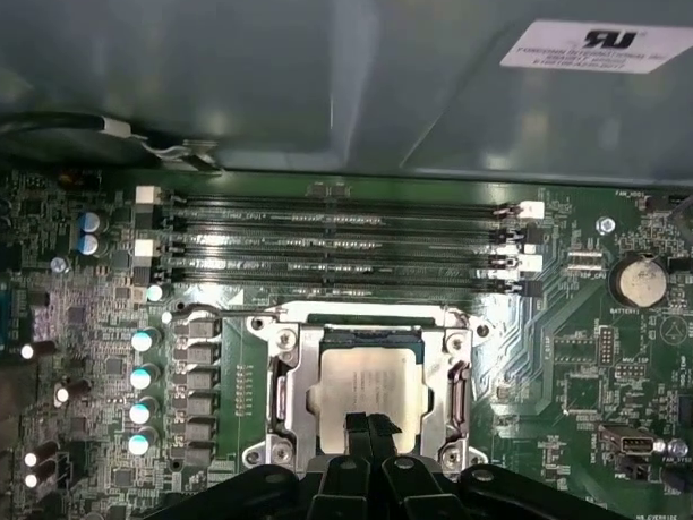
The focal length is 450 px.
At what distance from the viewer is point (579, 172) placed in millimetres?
179

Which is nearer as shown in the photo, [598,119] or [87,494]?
[598,119]

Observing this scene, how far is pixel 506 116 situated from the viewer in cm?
11.7

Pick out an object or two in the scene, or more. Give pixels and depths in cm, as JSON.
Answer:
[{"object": "cover", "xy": [284, 382], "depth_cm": 17.8}, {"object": "cpu", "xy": [371, 382], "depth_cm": 18.0}]

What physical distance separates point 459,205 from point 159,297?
12.7cm

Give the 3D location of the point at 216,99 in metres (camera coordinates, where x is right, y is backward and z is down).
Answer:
(-0.035, -0.120, -0.043)

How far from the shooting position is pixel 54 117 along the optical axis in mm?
127

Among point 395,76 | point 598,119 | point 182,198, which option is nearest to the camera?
point 395,76

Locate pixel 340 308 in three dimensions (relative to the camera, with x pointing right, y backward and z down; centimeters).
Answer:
(-0.3, -18.6, 2.0)

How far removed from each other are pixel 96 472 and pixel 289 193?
0.140 m

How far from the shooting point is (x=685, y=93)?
98 mm

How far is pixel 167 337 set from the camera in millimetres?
184

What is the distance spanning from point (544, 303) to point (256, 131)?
13.6 cm

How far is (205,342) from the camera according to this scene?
0.182 meters

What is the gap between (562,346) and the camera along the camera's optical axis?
0.192 metres

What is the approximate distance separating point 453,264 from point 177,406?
12.8 centimetres

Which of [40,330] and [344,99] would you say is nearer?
[344,99]

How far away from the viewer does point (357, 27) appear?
0.259 ft
